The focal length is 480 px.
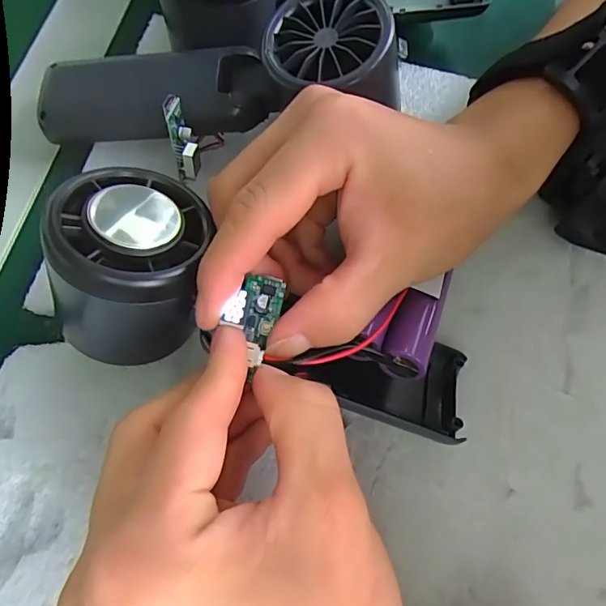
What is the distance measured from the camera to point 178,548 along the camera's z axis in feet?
0.333

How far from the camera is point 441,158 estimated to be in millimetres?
158

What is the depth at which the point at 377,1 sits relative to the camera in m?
0.193

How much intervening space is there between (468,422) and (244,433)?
9.7 centimetres

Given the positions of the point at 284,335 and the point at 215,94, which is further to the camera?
the point at 215,94

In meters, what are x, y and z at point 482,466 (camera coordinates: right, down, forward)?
(0.073, 0.066, 0.196)

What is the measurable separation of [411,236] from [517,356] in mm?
87

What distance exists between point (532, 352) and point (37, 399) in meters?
0.210

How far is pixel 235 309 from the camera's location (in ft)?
0.509

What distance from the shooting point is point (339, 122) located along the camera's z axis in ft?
0.475

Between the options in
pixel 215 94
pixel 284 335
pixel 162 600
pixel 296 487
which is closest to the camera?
pixel 162 600

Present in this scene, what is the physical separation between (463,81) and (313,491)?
0.234 metres

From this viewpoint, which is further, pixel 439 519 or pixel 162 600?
pixel 439 519

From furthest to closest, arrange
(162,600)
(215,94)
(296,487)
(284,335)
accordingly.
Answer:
(215,94), (284,335), (296,487), (162,600)

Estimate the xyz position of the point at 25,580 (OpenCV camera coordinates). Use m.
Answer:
(-0.101, 0.101, 0.174)

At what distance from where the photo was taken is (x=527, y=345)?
0.694 feet

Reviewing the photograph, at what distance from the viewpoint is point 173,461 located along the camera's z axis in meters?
0.116

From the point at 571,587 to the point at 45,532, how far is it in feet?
0.652

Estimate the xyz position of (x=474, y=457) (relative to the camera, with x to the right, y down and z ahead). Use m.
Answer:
(0.070, 0.063, 0.197)

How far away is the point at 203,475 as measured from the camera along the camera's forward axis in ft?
0.381

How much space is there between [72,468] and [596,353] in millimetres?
226

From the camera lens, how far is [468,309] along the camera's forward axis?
22.0cm

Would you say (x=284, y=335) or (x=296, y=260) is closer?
(x=284, y=335)
